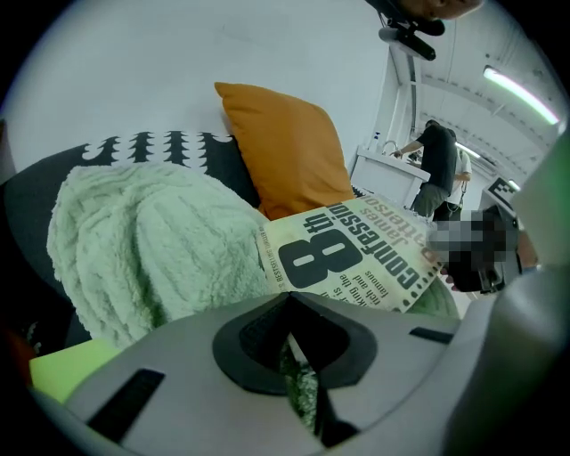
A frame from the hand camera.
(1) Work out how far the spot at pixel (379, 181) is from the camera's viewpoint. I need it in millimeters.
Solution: 760 mm, roughly.
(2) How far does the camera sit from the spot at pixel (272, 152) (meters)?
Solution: Somewhere near 0.232 m.
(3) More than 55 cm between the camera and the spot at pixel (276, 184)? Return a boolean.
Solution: False
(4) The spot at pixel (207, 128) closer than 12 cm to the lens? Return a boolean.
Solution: False
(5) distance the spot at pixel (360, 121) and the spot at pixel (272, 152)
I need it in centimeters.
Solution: Close to 80.4 cm.
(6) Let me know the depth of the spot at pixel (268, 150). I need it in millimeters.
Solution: About 229 mm from the camera.
